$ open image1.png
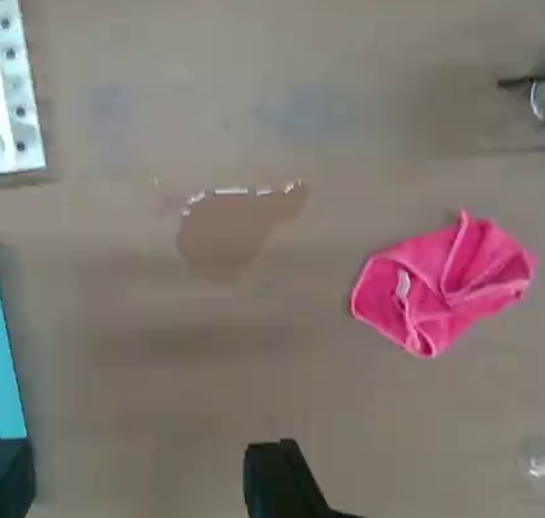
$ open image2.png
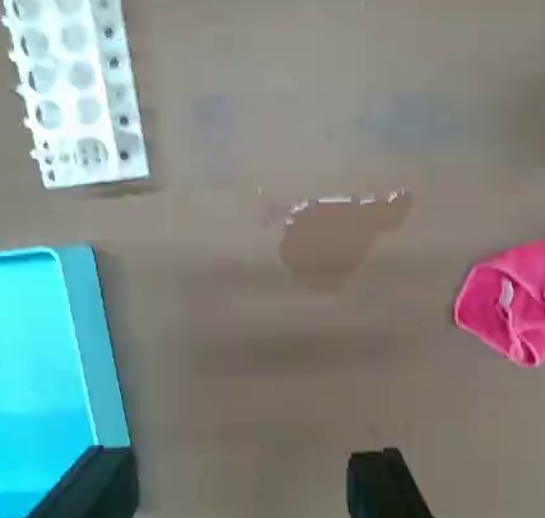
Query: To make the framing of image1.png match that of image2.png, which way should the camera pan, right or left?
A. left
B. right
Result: A
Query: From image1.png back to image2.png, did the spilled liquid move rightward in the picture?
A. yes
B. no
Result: A
